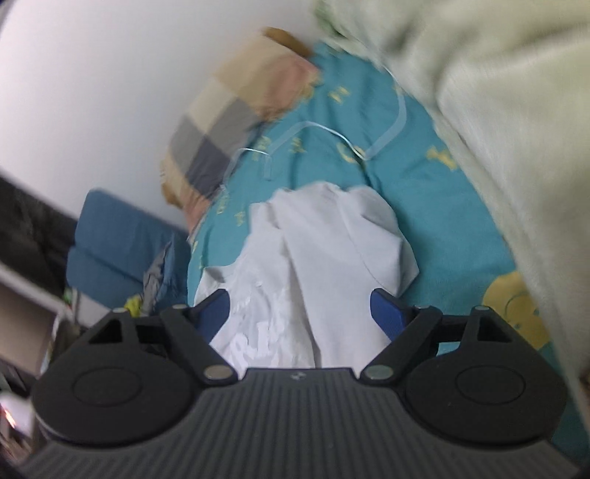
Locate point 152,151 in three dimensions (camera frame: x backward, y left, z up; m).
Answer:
(-1.087, 0.669, 0.355)

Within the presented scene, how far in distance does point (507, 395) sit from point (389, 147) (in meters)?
0.35

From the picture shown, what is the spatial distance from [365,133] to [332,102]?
7.49 inches

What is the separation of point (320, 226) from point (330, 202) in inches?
1.26

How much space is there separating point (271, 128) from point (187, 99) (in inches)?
21.13

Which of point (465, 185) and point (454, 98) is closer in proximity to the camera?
point (454, 98)

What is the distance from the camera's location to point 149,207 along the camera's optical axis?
1.24 m

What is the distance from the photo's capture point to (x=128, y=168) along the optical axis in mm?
1100

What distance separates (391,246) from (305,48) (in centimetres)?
97.1

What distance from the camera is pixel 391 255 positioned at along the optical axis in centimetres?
23.0

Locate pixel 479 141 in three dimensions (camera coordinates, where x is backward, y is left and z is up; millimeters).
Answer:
(-121, -97, 48)

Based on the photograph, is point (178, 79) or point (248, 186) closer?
point (248, 186)

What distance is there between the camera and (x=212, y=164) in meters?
0.87

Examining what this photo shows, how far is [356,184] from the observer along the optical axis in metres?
0.37

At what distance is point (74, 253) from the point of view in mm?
1126

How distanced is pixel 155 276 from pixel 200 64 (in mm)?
907

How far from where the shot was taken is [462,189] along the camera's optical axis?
0.782ft

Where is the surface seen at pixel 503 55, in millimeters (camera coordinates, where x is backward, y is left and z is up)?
(-83, -97, 83)

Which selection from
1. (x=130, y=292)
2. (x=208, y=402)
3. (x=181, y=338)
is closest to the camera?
(x=208, y=402)

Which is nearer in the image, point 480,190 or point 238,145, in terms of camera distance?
point 480,190

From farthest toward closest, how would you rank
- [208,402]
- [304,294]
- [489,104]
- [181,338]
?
[304,294] > [489,104] > [181,338] > [208,402]

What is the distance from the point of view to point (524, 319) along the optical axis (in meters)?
0.15

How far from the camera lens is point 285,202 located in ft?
1.38
